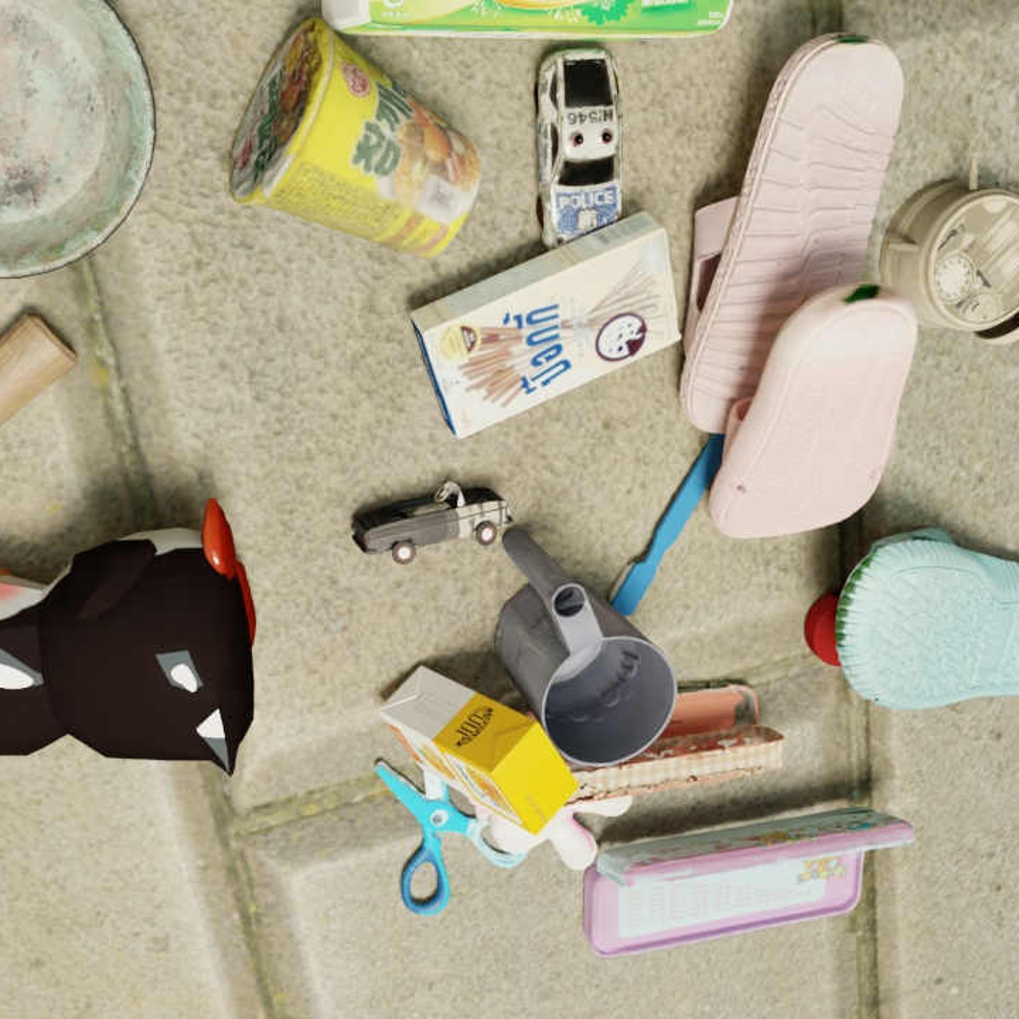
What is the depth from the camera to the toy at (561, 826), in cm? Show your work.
Edge pixels: (471, 801), (627, 810)
Physical size parallel to the image plane ≈ 10.4 cm
Size in the image = √((627 − 471)² + (810 − 801)²) = 156 px
Focal length ≈ 1300 px
Distance = focal length × physical size / size in the image = 1300 × 10.4 / 156 = 86.7 cm
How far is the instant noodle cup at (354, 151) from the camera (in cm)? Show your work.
Edge pixels: (249, 98), (471, 210)
Physical size parallel to the image plane ≈ 12.8 cm
Size in the image = √((471 − 249)² + (210 − 98)²) = 249 px
Distance = focal length × physical size / size in the image = 1300 × 12.8 / 249 = 66.8 cm
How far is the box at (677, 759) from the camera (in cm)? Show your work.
Edge pixels: (573, 774), (783, 737)
Physical size parallel to the image plane ≈ 13.8 cm
Size in the image = √((783 − 573)² + (774 − 737)²) = 213 px
Distance = focal length × physical size / size in the image = 1300 × 13.8 / 213 = 84.2 cm
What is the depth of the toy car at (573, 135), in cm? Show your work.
Edge pixels: (579, 47), (578, 237)
Physical size parallel to the image plane ≈ 10.6 cm
Size in the image = √((579 − 578)² + (237 − 47)²) = 190 px
Distance = focal length × physical size / size in the image = 1300 × 10.6 / 190 = 72.5 cm
